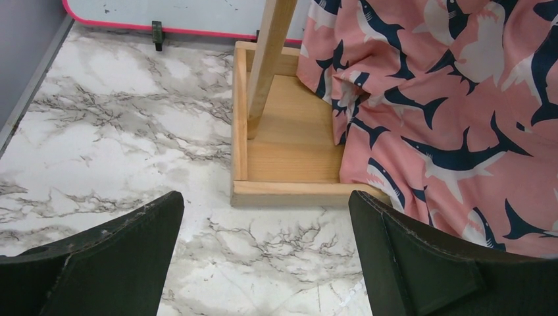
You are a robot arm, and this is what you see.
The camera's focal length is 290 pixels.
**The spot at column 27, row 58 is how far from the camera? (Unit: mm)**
393 mm

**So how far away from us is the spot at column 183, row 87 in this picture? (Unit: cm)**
42.5 cm

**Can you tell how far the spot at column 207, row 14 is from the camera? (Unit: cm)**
42.4 cm

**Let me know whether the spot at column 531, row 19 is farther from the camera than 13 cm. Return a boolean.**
true

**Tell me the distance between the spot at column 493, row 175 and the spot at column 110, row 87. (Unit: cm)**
50.8 cm

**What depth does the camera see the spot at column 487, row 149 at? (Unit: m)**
0.338 m

